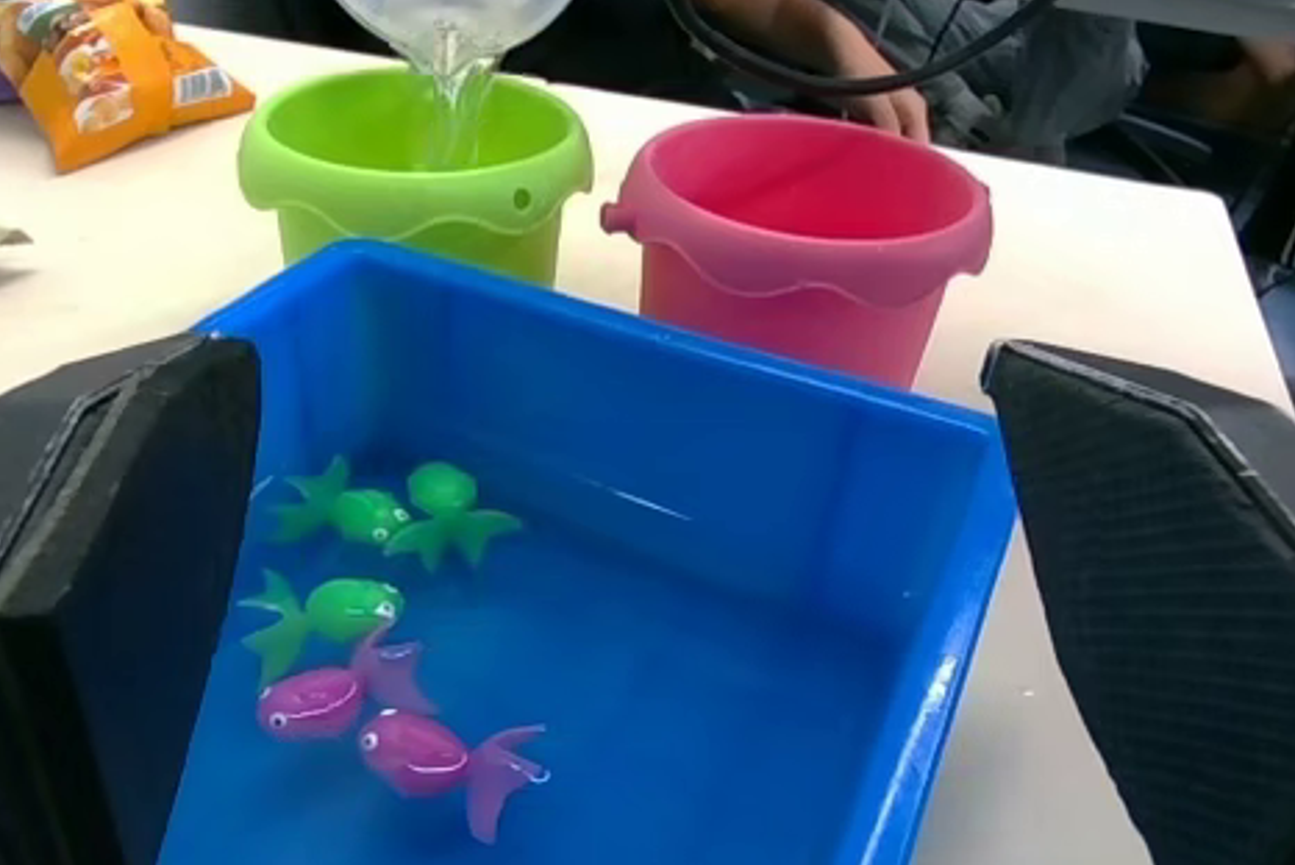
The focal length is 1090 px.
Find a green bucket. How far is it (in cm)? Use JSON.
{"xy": [304, 168], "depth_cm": 32.7}
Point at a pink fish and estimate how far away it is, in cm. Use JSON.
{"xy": [415, 752], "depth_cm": 22.9}
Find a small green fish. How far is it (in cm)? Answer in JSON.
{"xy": [365, 515], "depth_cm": 30.6}
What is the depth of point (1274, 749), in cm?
6.3
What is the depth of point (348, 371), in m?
0.315
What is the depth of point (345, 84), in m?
0.395
